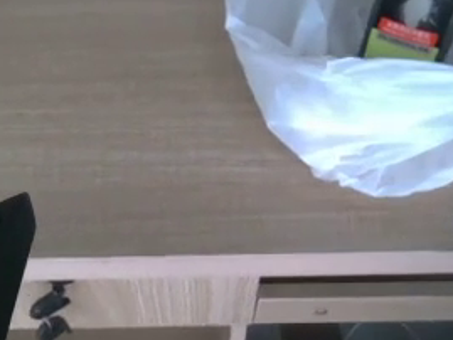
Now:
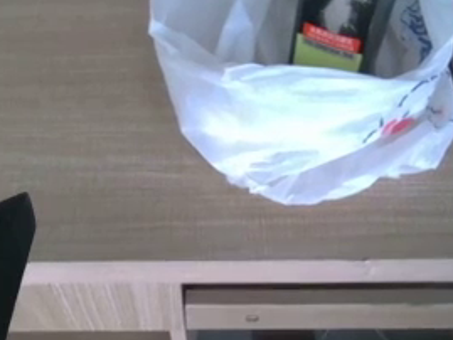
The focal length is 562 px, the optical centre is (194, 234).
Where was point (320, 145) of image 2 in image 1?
[414, 138]
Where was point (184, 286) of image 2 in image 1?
[262, 280]
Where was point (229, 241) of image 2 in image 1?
[318, 234]
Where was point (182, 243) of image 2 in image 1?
[272, 236]
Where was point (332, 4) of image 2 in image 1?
out of view
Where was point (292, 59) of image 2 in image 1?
[363, 53]
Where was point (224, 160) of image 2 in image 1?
[315, 153]
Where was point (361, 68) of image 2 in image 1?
[435, 62]
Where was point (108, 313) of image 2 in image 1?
[180, 309]
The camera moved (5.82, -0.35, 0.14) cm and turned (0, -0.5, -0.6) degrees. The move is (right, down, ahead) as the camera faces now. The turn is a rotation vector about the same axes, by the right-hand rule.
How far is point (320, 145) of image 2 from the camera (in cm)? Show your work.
Match in image 1: (414, 138)
Lens distortion: small
With the camera's turn undone = (414, 138) rotated by (0, 0.5, 0.6) degrees = (421, 140)
Parallax in x = 421 − 320 = 101 px
Pixels from centre = 421 − 194 = 227 px
Depth = (focal length × move right − pixels from centre × move ahead) ÷ parallax = (562 × 5.82 − 227 × 0.14) ÷ 101 = (3270.84 − 31.78) ÷ 101 = 3239.06 ÷ 101 = 32.1 cm
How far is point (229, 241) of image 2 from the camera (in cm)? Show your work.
Match in image 1: (318, 234)
Lens distortion: small
With the camera's turn undone = (318, 234) rotated by (0, 0.5, 0.6) degrees = (323, 235)
Parallax in x = 323 − 229 = 94 px
Pixels from centre = 323 − 194 = 129 px
Depth = (focal length × move right − pixels from centre × move ahead) ÷ parallax = (562 × 5.82 − 129 × 0.14) ÷ 94 = (3270.84 − 18.06) ÷ 94 = 3252.78 ÷ 94 = 34.6 cm
